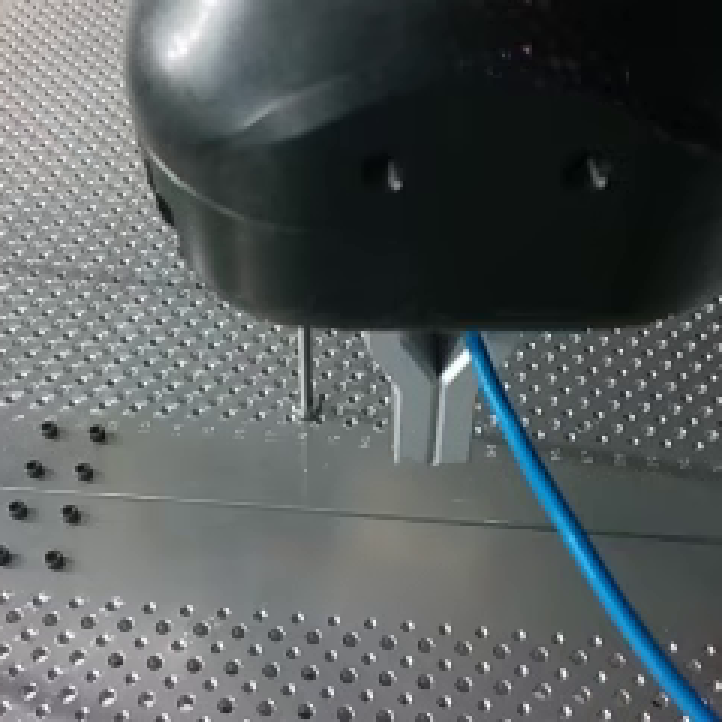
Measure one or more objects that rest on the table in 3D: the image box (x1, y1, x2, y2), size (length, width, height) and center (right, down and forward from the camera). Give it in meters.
metal post: [298, 325, 316, 421]; [0.017, 0.010, 0.060]; [-0.034, 0.011, 0.571] m

